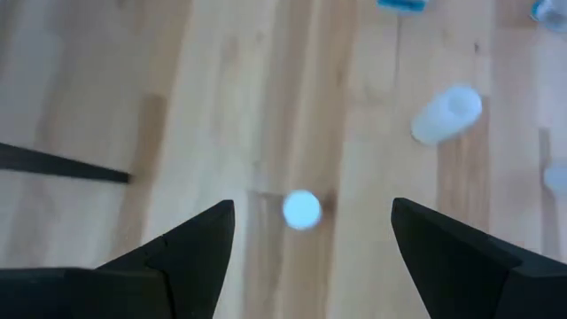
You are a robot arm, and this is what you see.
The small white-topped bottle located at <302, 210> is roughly 2.8 centimeters across.
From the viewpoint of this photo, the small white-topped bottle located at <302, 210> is 20.1 centimeters away.
